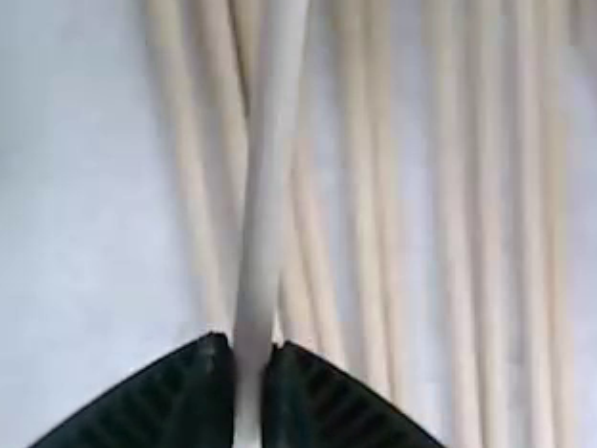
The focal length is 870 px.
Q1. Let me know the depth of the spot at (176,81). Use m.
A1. 0.188 m.

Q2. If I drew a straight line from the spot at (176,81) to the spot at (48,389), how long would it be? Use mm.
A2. 73 mm.

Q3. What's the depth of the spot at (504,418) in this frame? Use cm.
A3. 22.3 cm.

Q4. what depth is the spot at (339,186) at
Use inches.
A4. 8.0 in.

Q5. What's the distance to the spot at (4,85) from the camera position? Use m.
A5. 0.178 m.

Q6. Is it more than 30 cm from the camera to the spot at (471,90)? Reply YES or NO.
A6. NO.

